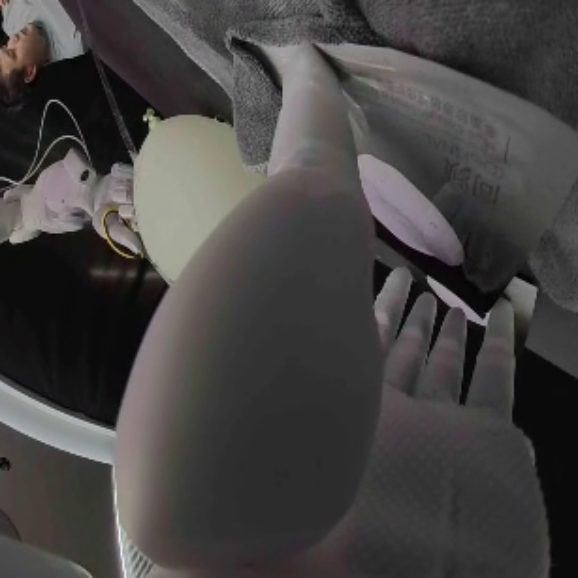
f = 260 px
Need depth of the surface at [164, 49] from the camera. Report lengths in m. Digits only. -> 0.197
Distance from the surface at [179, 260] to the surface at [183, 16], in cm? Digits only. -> 19.8
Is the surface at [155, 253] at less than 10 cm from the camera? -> no
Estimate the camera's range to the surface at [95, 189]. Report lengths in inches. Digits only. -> 14.2
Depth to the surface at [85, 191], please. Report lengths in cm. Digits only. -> 34.6
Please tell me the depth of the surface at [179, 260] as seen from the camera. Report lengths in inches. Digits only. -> 10.6
